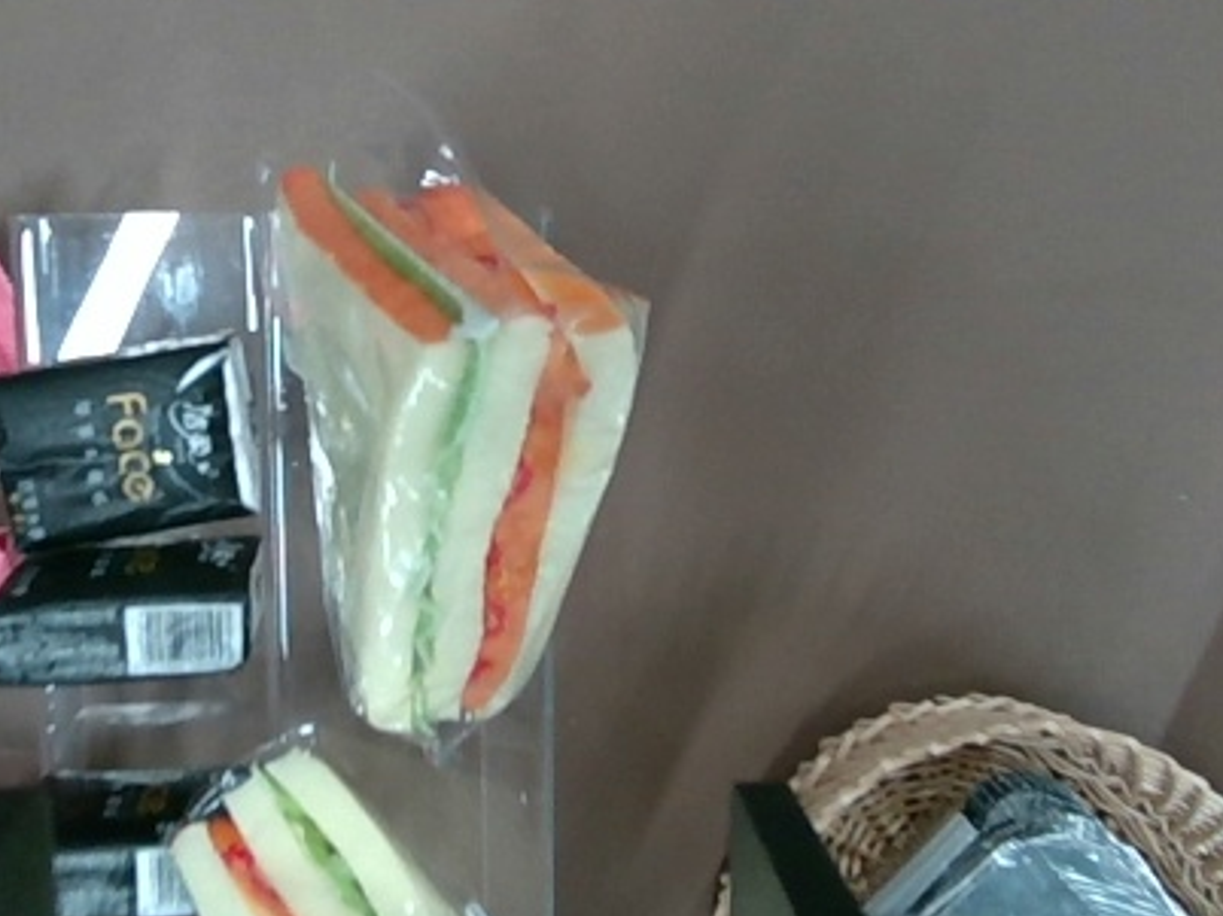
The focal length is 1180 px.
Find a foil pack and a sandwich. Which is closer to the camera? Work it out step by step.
Foil pack: pixel (1072, 881), depth ≈ 42.4 cm
Sandwich: pixel (457, 461), depth ≈ 22.8 cm
Compare the depths: 22.8 < 42.4
Closer: sandwich
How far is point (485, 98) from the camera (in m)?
0.46
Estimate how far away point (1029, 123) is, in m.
0.48
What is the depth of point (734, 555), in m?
0.49
